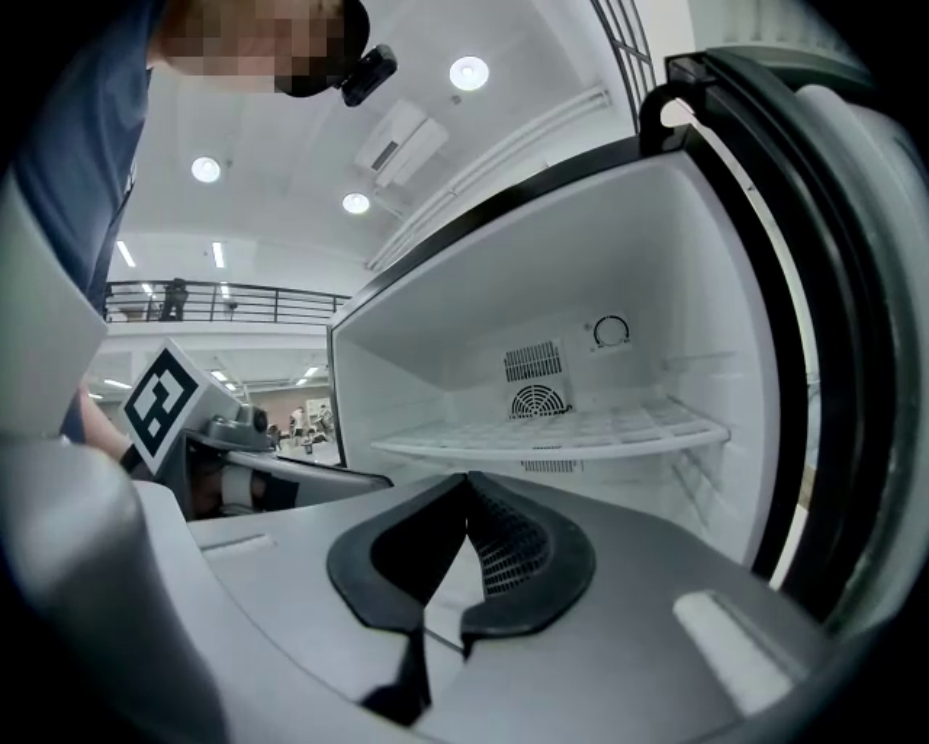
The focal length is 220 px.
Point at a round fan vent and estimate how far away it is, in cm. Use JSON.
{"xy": [533, 401], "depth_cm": 32.3}
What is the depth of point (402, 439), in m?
0.272
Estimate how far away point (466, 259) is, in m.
0.155
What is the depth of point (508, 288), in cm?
21.2
